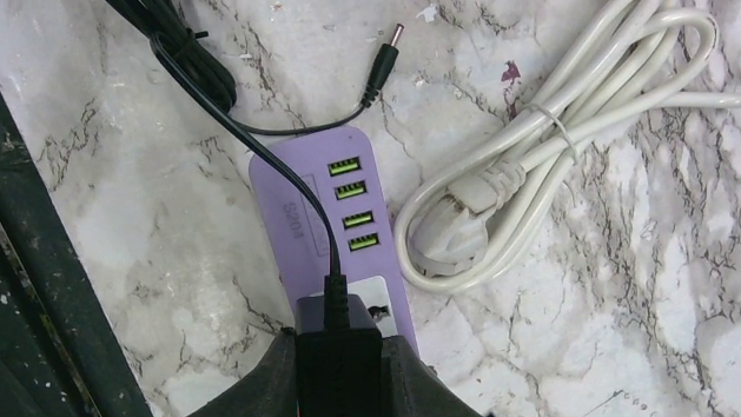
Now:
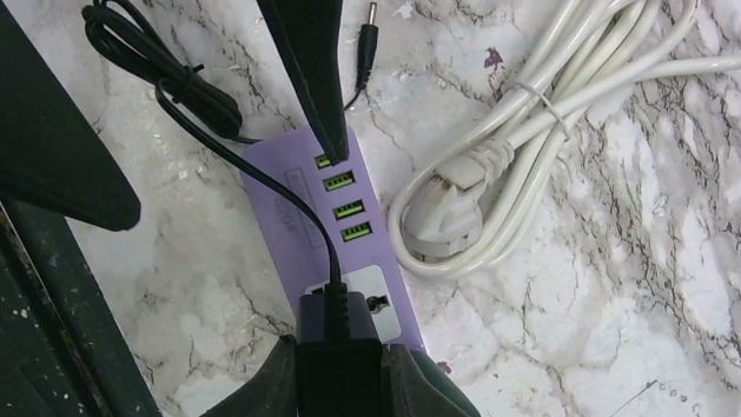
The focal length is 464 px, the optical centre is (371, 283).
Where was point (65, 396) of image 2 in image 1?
[47, 384]
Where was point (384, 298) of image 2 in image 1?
[385, 308]
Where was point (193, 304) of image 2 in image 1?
[187, 299]
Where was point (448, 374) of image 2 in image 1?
[436, 376]
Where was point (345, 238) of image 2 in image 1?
[352, 247]
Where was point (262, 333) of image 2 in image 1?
[256, 331]
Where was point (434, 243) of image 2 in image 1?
[440, 262]
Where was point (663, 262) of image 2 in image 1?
[644, 283]
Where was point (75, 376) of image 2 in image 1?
[58, 364]
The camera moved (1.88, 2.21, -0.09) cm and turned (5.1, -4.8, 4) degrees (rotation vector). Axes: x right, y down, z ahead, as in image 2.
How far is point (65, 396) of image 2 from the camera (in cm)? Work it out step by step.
In image 1: (47, 384)
Lens distortion: small
With the camera's turn undone = (47, 384) rotated by (-5.1, 4.8, -4) degrees = (103, 442)
Shift in y = 442 - 396 = 46 px
Pixels from centre = 442 - 283 = 159 px
Depth = (focal length * move down - pixels from centre * move ahead) / shift = (464 * 2.21 - 159 * (-0.09)) / 46 = (1025.44 - (-14.31)) / 46 = 1039.75 / 46 = 22.6 cm
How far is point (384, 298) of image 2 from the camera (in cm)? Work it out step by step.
In image 1: (385, 308)
Lens distortion: small
With the camera's turn undone = (385, 308) rotated by (-5.1, 4.8, -4) degrees = (428, 348)
Shift in y = 348 - 298 = 50 px
Pixels from centre = 348 - 283 = 65 px
Depth = (focal length * move down - pixels from centre * move ahead) / shift = (464 * 2.21 - 65 * (-0.09)) / 50 = (1025.44 - (-5.85)) / 50 = 1031.29 / 50 = 20.6 cm
